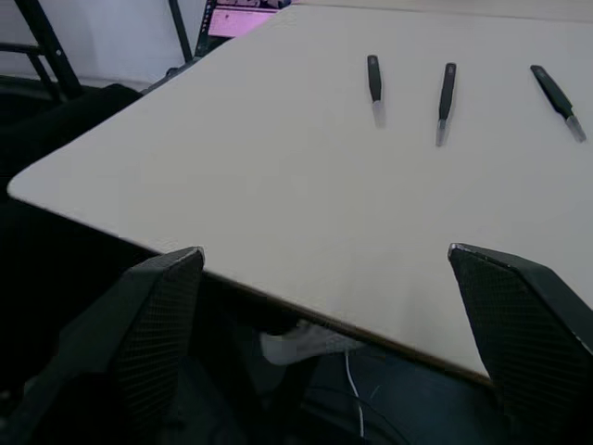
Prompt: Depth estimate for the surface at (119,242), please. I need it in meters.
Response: approximately 0.187 meters

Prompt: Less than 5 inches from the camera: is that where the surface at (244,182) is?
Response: no

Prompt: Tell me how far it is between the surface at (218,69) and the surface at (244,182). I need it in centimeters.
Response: approximately 17.1 centimeters

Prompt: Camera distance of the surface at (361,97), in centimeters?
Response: approximately 26.0 centimeters

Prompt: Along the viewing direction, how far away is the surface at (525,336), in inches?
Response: approximately 2.8 inches

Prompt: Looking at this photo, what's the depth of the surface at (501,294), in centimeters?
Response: approximately 7.8 centimeters

